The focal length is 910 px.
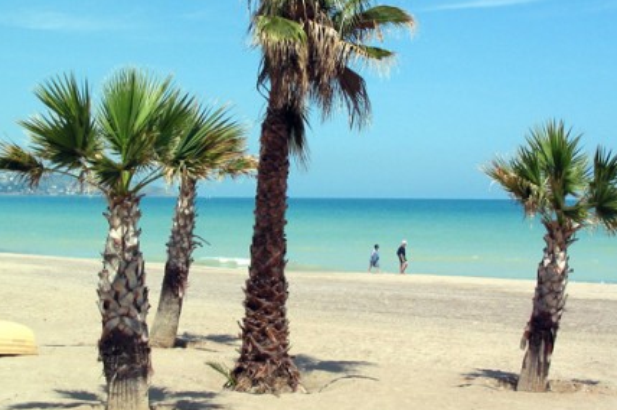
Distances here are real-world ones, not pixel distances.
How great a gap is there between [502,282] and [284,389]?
1013 inches

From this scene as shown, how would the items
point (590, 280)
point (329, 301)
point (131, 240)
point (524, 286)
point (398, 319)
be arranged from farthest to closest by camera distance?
point (590, 280) > point (524, 286) > point (329, 301) > point (398, 319) > point (131, 240)

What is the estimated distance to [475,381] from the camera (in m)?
13.7

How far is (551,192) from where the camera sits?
12555mm

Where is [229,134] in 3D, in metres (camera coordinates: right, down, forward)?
(-0.77, -0.69, 8.95)

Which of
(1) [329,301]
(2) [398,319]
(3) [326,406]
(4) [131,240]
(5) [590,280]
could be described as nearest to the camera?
(4) [131,240]

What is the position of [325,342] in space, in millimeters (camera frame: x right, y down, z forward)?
(316, 2603, 17343)

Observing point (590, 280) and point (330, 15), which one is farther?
point (590, 280)

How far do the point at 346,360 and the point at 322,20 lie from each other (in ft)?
20.5

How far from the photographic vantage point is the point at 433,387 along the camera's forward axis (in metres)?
13.0

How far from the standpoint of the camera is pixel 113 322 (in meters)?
8.57

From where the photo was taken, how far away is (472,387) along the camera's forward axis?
1312 centimetres

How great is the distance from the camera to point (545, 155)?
12.7 m

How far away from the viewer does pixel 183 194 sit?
15.2 meters

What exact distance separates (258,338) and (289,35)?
3945 mm

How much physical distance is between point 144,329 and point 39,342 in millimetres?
7972

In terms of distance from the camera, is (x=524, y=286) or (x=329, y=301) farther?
(x=524, y=286)

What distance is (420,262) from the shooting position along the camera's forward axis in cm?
5452

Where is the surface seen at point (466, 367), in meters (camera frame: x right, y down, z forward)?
(2.61, 2.68, 15.13)

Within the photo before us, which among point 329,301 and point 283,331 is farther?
point 329,301

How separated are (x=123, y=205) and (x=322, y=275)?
99.1 ft

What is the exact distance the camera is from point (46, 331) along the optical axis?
58.0 ft

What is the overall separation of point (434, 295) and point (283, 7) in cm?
1858
